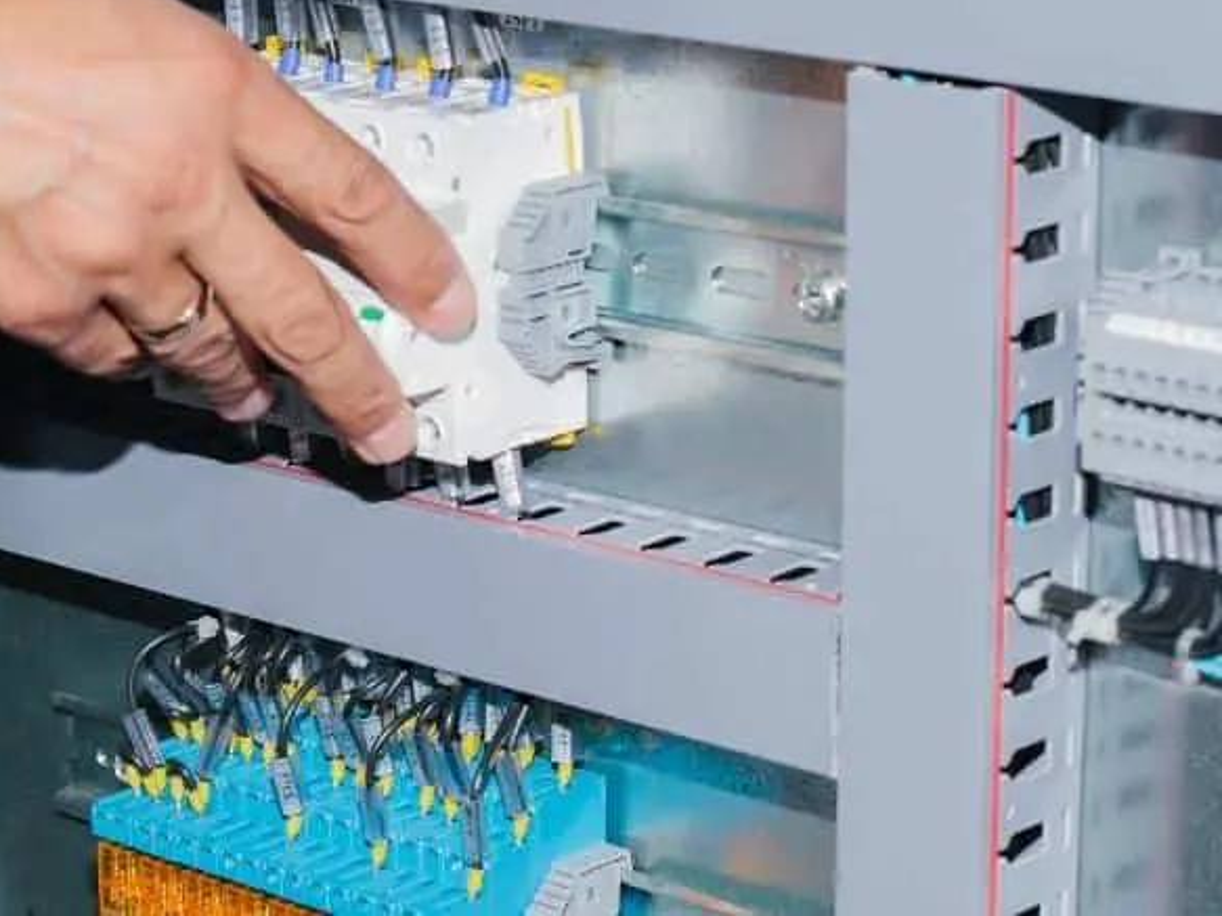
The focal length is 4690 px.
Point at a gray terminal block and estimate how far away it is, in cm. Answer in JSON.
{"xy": [552, 277], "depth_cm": 128.7}
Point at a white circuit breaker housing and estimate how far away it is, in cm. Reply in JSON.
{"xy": [502, 256], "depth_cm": 128.3}
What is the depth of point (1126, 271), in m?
1.19
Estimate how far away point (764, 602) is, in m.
1.23
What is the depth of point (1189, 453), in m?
1.16
